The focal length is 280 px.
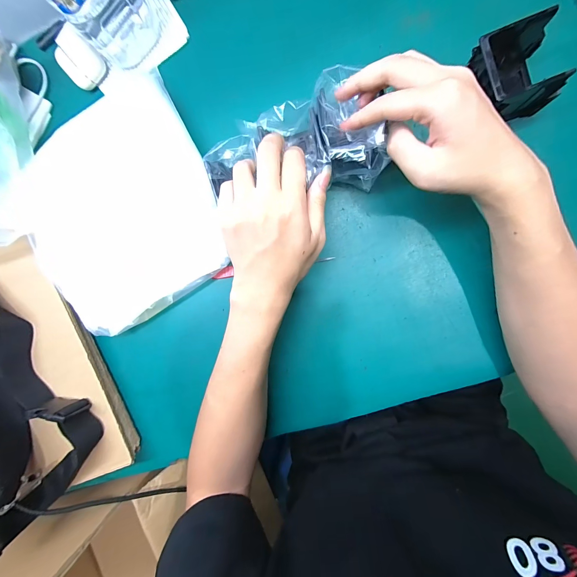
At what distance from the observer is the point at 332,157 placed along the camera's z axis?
0.25m

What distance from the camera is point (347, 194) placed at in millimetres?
321

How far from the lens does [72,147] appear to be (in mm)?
347

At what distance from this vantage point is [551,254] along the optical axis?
0.710 feet

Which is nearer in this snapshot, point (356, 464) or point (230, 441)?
point (230, 441)

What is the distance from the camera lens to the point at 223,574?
0.23 metres

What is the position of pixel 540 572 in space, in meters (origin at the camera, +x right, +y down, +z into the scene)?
(0.165, 0.185, 0.184)

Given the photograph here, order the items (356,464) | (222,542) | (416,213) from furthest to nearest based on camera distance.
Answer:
(356,464) → (416,213) → (222,542)

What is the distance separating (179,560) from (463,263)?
1.311ft

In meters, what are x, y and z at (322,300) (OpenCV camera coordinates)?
(0.040, 0.015, 0.331)

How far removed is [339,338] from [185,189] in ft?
1.05

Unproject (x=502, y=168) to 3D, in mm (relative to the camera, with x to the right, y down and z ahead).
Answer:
(152, -85, 200)

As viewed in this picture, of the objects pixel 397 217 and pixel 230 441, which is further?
pixel 397 217

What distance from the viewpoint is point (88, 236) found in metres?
0.38

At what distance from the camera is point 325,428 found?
417mm

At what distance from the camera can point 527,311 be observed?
247mm

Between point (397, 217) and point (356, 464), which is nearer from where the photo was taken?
point (397, 217)

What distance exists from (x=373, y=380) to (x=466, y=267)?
0.16 meters

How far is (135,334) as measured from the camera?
36.7 centimetres

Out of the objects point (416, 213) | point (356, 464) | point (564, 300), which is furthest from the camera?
point (356, 464)

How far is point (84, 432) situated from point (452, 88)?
496 millimetres

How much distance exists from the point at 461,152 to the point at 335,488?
14.23 inches

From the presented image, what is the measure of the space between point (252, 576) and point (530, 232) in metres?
0.36
